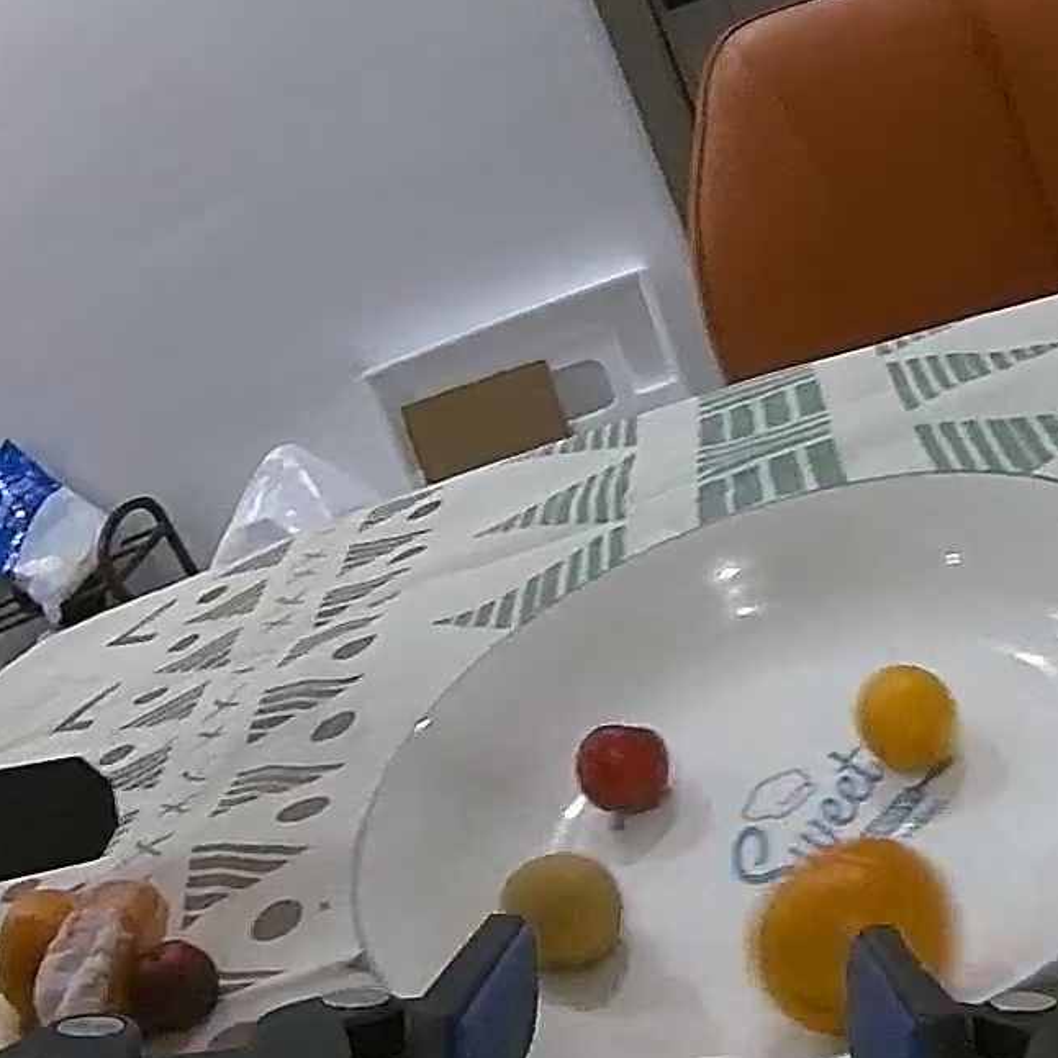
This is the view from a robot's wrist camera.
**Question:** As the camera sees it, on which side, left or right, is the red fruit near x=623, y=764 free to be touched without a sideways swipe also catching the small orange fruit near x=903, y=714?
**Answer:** Left

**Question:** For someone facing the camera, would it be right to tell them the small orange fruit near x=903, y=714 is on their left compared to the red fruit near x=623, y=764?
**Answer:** Yes

